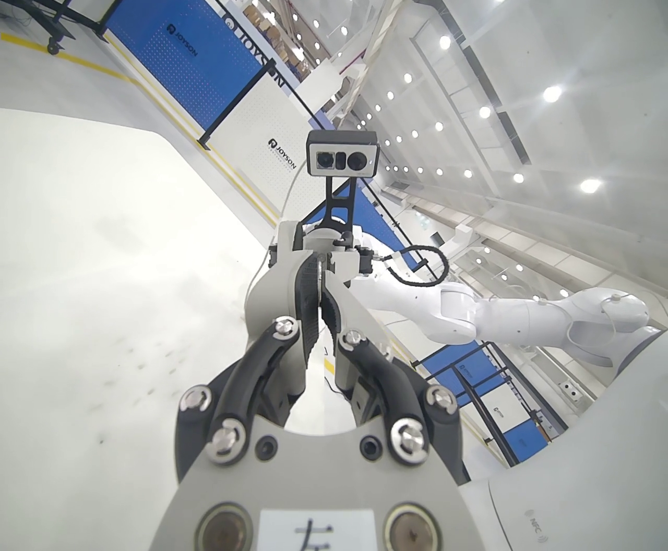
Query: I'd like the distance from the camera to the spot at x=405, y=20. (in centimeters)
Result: 544.0
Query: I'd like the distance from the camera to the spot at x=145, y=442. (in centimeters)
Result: 18.9
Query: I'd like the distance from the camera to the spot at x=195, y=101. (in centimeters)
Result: 237.5
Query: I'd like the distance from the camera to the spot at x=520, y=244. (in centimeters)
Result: 676.5
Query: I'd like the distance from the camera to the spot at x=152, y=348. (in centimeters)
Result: 24.1
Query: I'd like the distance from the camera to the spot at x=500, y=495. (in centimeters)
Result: 33.0
